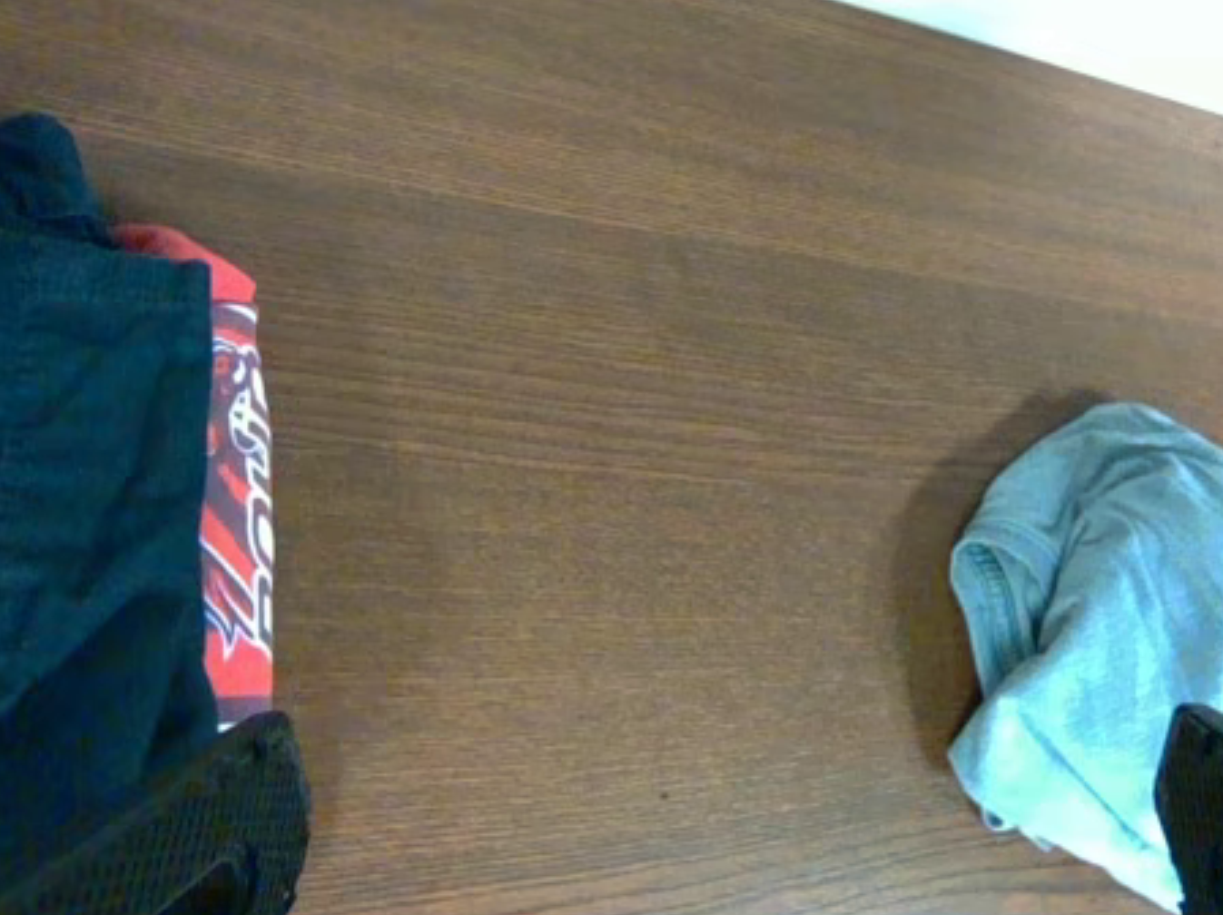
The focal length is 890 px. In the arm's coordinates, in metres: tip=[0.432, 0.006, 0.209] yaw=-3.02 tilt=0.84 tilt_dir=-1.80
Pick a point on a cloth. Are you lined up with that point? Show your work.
Cloth: at (235, 529)
Where the gripper would land if it went straight down: (497, 741)
Offset right in the image ≈ -0.082 m
Offset up in the image ≈ 0.057 m
Image right, in the arm's axes = (cos(yaw), sin(yaw)) = (cos(-3.02), sin(-3.02)) = (-0.993, -0.121)
Image up, in the arm's axes = (-sin(yaw), cos(yaw)) = (0.121, -0.993)
Move = offset right × image right + offset up × image up = -0.082 × (-0.993, -0.121) + 0.057 × (0.121, -0.993) = (0.088, -0.047) m
New position = tip + move = (0.432, 0.006) + (0.088, -0.047) = (0.520, -0.041) m
Length of the move = √(0.088² + (-0.047)²) = 0.100 m
Lined up (within 0.02 m)? 0.100 ≥ 0.02, so no
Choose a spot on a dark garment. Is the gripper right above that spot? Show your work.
Dark garment: at (36, 333)
Where the gripper would land if it went straight down: (497, 741)
Offset right in the image ≈ -0.127 m
Offset up in the image ≈ 0.095 m
Image right, in the arm's axes = (cos(yaw), sin(yaw)) = (cos(-3.02), sin(-3.02)) = (-0.993, -0.121)
Image up, in the arm's axes = (-sin(yaw), cos(yaw)) = (0.121, -0.993)
Move = offset right × image right + offset up × image up = -0.127 × (-0.993, -0.121) + 0.095 × (0.121, -0.993) = (0.138, -0.079) m
New position = tip + move = (0.432, 0.006) + (0.138, -0.079) = (0.570, -0.073) m
Length of the move = √(0.138² + (-0.079)²) = 0.159 m
Lined up (within 0.02 m)? 0.159 ≥ 0.02, so no
